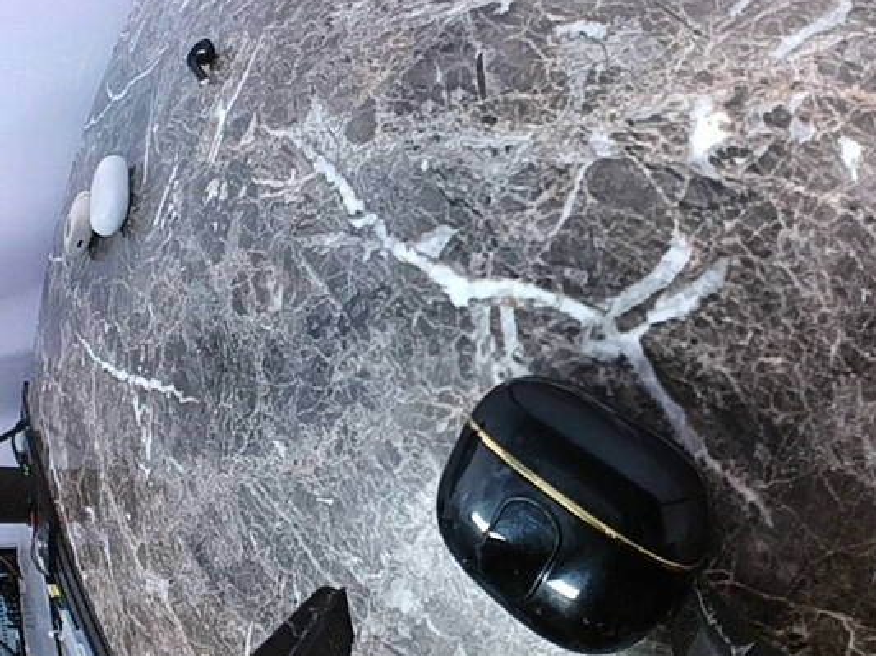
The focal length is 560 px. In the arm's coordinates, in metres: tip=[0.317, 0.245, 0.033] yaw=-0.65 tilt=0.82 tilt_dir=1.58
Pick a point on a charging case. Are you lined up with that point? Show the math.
Charging case: pixel (576, 513)
Going straight down, the gripper lands at: (516, 617)
Offset right in the picture ~ 0.013 m
Offset up in the picture ~ 0.021 m
Picture right, in the arm's axes = (cos(yaw), sin(yaw)) = (cos(-0.65), sin(-0.65)) = (0.796, -0.605)
Picture up, in the arm's axes = (-sin(yaw), cos(yaw)) = (0.605, 0.796)
Move = offset right * picture right + offset up * picture up = 0.013 * (0.796, -0.605) + 0.021 * (0.605, 0.796) = (0.023, 0.009) m
Goal = tip + move = (0.317, 0.245) + (0.023, 0.009) = (0.340, 0.254) m
Distance to move = sqrt(0.023**2 + 0.009**2) = 0.025 m
Lined up (within 0.02 m)? 0.025 >= 0.02, so no
